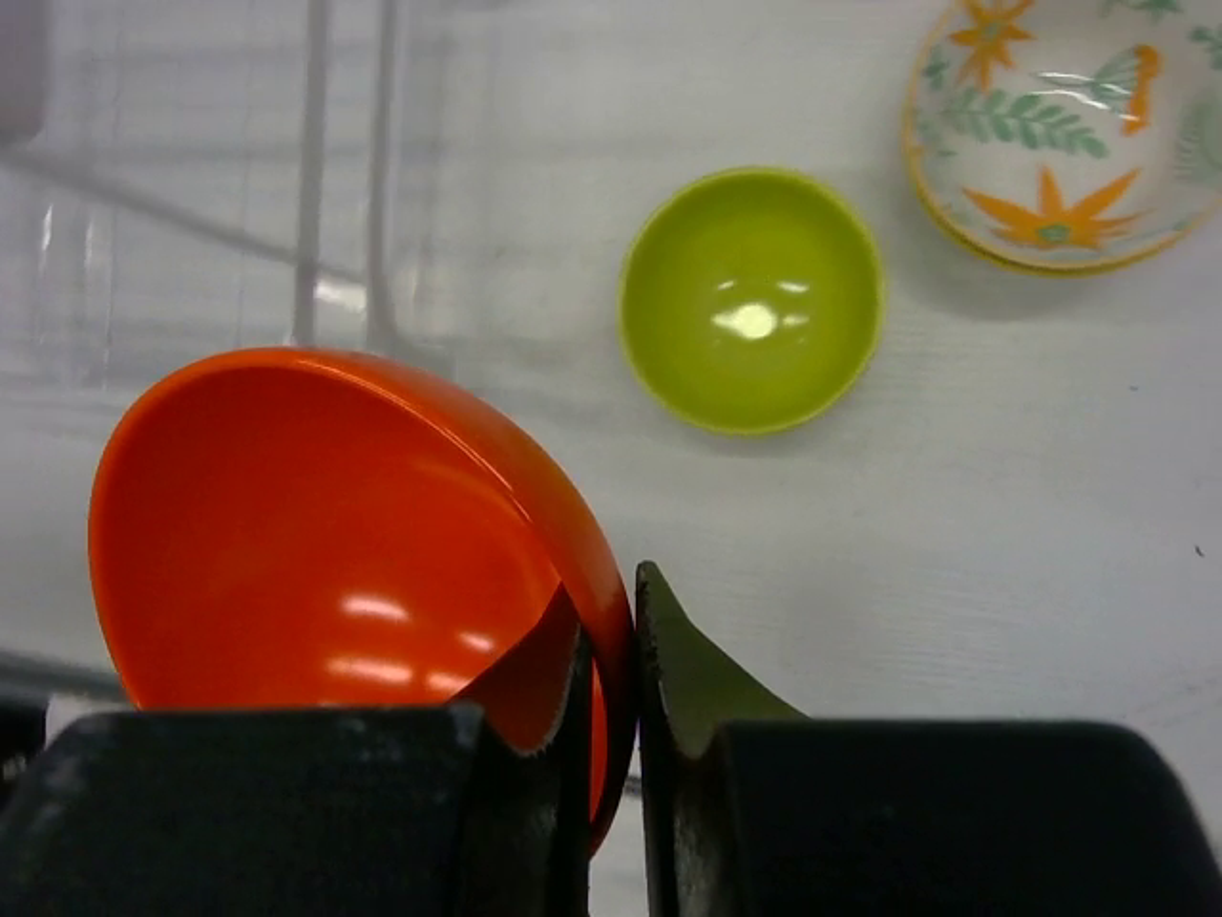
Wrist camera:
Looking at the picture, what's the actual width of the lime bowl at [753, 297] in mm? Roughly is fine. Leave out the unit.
108

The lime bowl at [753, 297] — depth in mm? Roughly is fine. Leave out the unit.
341

